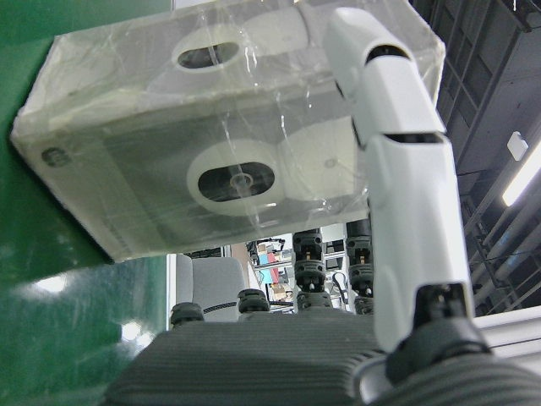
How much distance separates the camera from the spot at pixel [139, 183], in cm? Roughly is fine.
17 centimeters.
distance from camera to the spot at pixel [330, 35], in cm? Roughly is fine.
13 centimeters.
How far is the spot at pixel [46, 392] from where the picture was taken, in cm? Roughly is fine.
18 centimeters.
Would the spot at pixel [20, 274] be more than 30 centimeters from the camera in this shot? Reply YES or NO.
NO.
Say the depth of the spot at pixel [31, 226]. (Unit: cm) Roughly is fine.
18 centimeters.
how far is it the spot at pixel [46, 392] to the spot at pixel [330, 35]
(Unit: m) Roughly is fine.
0.19 meters.
